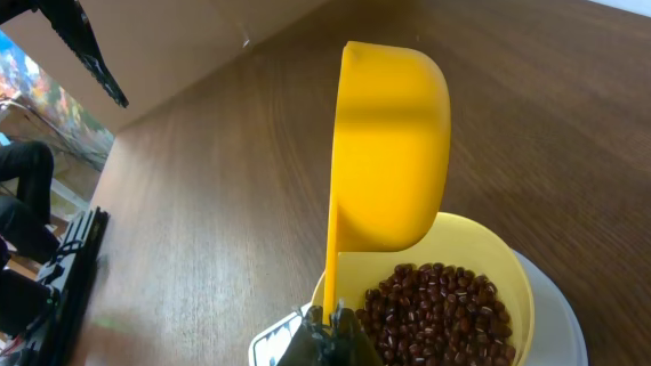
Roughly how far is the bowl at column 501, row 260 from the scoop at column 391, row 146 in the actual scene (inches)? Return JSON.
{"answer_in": 5.4}
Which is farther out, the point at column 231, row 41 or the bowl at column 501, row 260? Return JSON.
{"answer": "point at column 231, row 41"}
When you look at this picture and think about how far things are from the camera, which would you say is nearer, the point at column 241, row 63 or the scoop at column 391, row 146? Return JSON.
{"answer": "scoop at column 391, row 146"}
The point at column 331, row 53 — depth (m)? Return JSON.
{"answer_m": 0.656}
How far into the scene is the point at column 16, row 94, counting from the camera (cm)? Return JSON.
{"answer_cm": 206.4}
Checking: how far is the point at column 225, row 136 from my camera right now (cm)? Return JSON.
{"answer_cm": 62.4}
